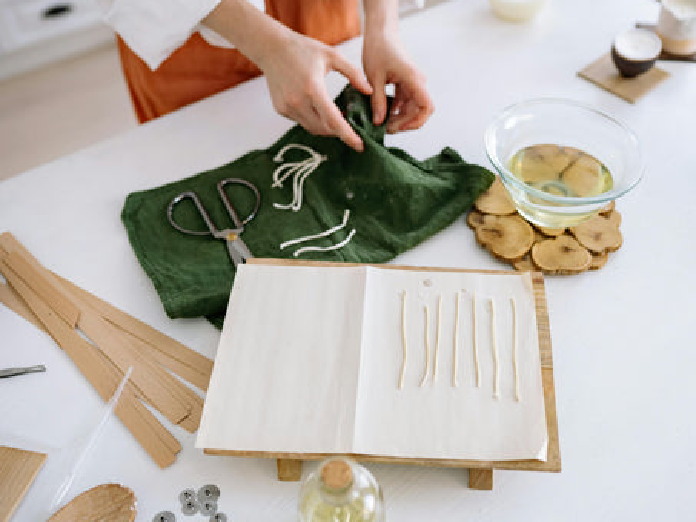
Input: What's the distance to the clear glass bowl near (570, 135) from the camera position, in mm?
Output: Maybe 1196 millimeters.
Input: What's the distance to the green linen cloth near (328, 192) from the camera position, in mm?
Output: Maybe 1165 millimeters.
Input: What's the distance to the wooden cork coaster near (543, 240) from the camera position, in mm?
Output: Maybe 1123 millimeters.
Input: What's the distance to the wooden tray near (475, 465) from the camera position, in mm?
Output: Maybe 917 millimeters.
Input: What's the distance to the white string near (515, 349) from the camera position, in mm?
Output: Maybe 989 millimeters.
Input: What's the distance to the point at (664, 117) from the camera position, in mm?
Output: Maybe 1280 millimeters.
